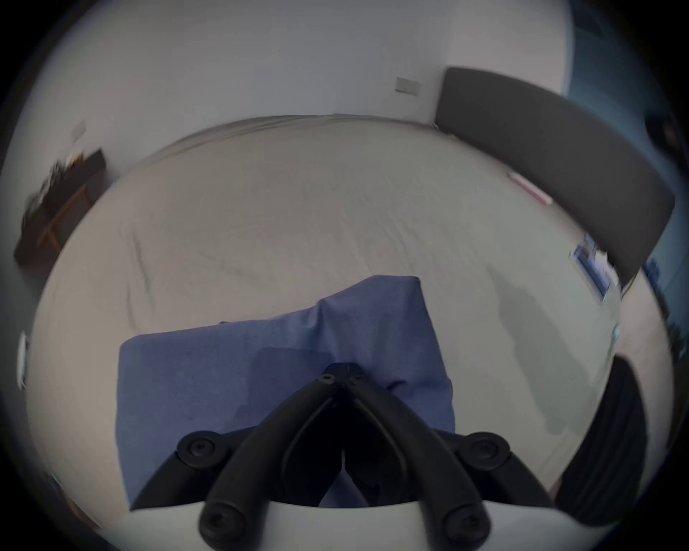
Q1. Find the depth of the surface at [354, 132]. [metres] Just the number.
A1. 0.630

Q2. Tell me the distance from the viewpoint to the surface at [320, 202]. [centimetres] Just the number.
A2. 29.2

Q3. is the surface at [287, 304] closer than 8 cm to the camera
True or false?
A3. False.

